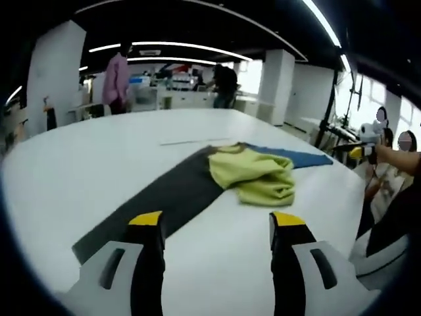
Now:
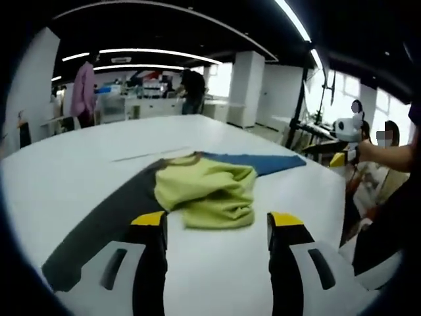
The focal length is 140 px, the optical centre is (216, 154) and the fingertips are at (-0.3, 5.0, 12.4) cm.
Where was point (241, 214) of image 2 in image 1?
[286, 195]
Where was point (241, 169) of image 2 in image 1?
[282, 159]
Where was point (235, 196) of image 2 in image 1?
[280, 179]
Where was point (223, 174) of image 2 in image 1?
[271, 161]
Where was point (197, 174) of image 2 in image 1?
[247, 160]
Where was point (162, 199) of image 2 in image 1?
[218, 178]
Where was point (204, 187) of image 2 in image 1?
[256, 170]
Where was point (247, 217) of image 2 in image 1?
[290, 197]
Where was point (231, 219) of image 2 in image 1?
[278, 198]
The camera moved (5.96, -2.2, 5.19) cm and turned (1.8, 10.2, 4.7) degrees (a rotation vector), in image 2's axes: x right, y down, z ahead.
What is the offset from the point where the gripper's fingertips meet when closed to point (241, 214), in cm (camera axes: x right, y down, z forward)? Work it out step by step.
In image 1: (286, 195)
Lens distortion: noticeable, but triangulation still works here
With the camera's turn undone = (286, 195) rotated by (-1.8, -10.2, -4.7) degrees = (261, 192)
Disparity in y = 192 - 214 = -22 px
Pixels from centre = 192 - 154 = 38 px
Depth = (focal length * move down - pixels from centre * move ahead) / disparity = (140 * (-2.2) - 38 * 5.19) / (-22) = (-308 - 197.22) / (-22) = -505.22 / (-22) = 23.0 cm
Right of the camera ~ 4.5 cm
Down from the camera ~ 10.7 cm
From the fingertips = (right, down, depth) - fingertips = (4.5, 10.7, 23.0) - (-0.3, 5.0, 12.4) = (4.8, 5.7, 10.6) cm
Would closing now pinch that exact spot? no
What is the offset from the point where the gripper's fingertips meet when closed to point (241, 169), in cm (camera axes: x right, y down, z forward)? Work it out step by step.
In image 1: (282, 159)
Lens distortion: too large to triangulate
Depth by eye ~ 35.7 cm
Right of the camera = (x - centre x) * depth / focal length = (241 - 216) * 35.7 / 140 = 6.4 cm
Down from the camera = (y - centre y) * depth / focal length = (169 - 154) * 35.7 / 140 = 3.8 cm
From the fingertips = (right, down, depth) - fingertips = (6.4, 3.8, 35.7) - (-0.3, 5.0, 12.4) = (6.7, -1.2, 23.3) cm
Would closing now pinch that exact spot? no
